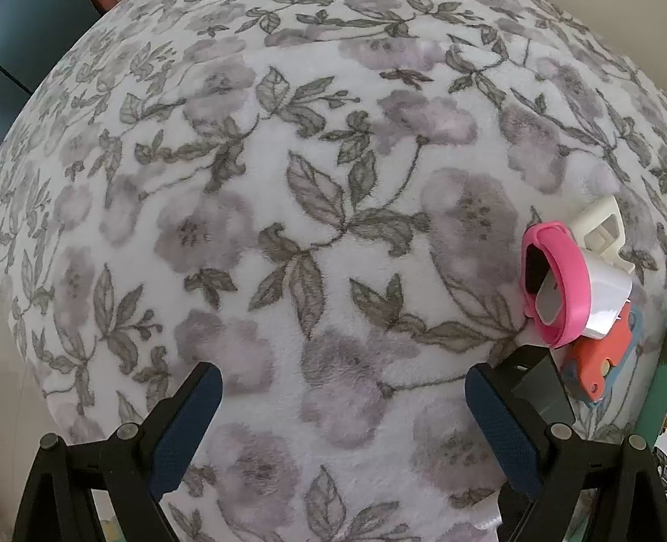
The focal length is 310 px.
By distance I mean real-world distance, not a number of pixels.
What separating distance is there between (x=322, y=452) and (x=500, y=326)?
0.12 metres

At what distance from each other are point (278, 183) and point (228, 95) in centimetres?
9.7

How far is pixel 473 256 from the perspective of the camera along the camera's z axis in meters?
0.16

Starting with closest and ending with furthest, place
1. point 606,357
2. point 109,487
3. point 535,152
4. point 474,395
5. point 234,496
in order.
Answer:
point 109,487, point 474,395, point 606,357, point 234,496, point 535,152

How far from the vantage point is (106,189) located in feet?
0.66

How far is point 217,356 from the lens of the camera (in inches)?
6.50

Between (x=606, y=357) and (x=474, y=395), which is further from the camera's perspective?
(x=606, y=357)

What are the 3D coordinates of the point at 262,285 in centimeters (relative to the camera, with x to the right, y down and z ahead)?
(-4.0, 0.8, 17.1)

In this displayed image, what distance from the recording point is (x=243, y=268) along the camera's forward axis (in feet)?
0.57

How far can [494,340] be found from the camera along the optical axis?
153 millimetres

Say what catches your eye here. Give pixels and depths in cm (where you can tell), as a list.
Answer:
- pink band (554,280)
- case (597,362): 12.3 cm

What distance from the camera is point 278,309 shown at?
167 millimetres

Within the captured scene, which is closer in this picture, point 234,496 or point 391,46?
point 234,496

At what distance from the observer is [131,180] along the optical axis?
0.20 meters

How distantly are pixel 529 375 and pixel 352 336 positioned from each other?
0.303 feet

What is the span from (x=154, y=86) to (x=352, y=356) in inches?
11.33

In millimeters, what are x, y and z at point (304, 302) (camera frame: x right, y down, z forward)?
(-15, 17, 167)

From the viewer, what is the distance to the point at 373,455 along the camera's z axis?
147 mm
